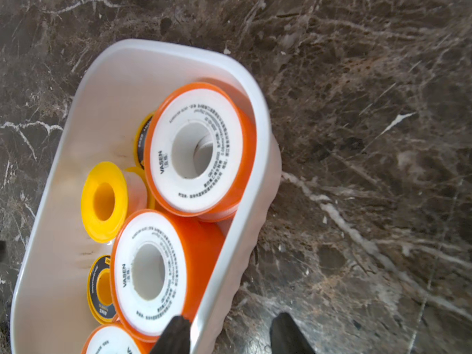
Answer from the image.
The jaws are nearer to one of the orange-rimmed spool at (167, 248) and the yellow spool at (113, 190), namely the orange-rimmed spool.
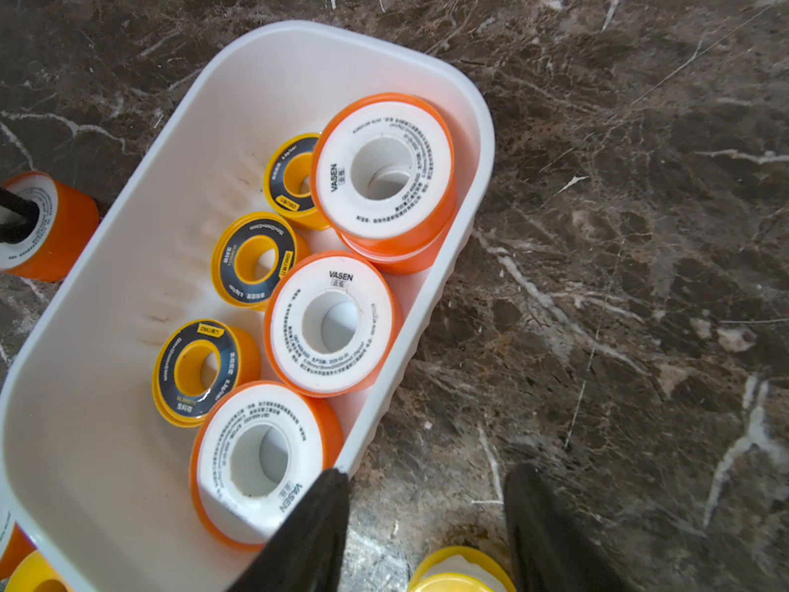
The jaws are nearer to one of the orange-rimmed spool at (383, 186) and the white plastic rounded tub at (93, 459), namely the orange-rimmed spool.
